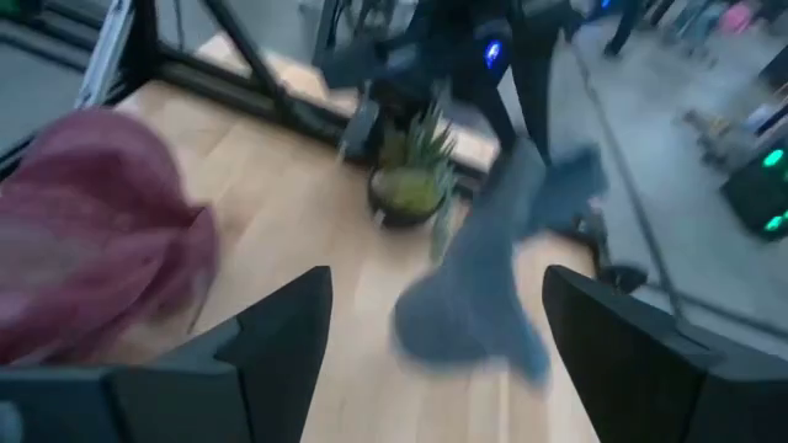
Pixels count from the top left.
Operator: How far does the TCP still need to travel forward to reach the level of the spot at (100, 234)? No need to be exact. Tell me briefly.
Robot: Roughly 209 millimetres ahead of the tips.
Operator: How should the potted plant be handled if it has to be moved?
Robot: Grip it gently by its pot and keep it upright so the leaves aren't damaged.
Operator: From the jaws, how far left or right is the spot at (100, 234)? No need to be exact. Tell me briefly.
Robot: Maybe 254 millimetres to the left.
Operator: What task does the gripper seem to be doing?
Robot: Handling a piece of cloth
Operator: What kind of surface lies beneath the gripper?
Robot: A light wooden tabletop
